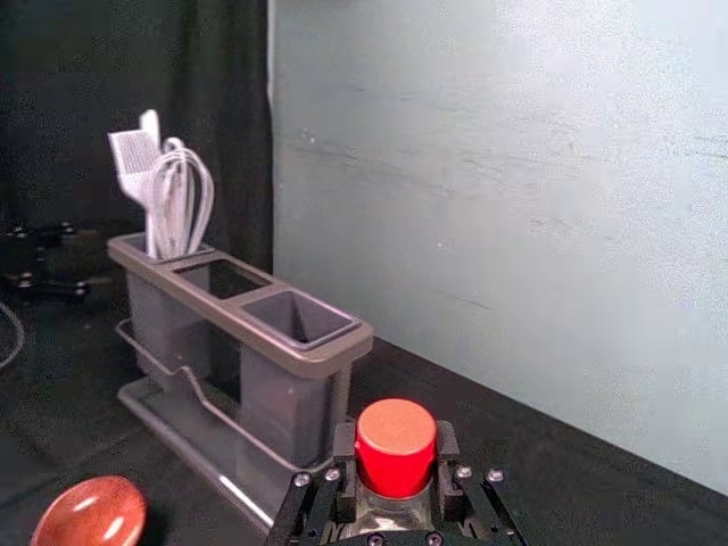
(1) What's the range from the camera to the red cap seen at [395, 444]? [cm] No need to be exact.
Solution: 13 centimeters, roughly.
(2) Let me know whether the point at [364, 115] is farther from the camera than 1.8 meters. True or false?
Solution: false
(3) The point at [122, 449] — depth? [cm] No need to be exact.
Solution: Maybe 37 centimeters.
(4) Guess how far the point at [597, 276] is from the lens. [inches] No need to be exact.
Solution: 28 inches from the camera.
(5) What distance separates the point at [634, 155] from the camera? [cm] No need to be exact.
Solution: The depth is 62 centimeters.
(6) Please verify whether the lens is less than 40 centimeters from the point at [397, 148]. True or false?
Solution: false
